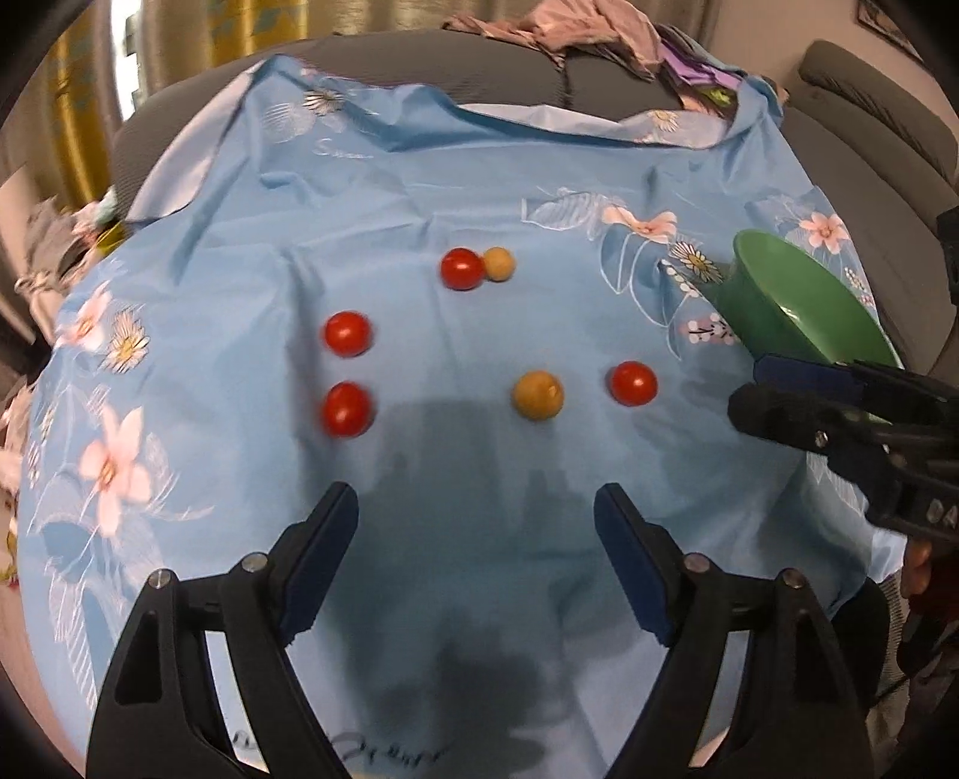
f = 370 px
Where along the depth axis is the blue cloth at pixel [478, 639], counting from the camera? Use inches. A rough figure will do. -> 5 inches.
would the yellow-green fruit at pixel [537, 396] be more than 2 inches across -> Nope.
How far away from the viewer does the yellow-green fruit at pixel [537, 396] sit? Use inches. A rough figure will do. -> 7 inches.
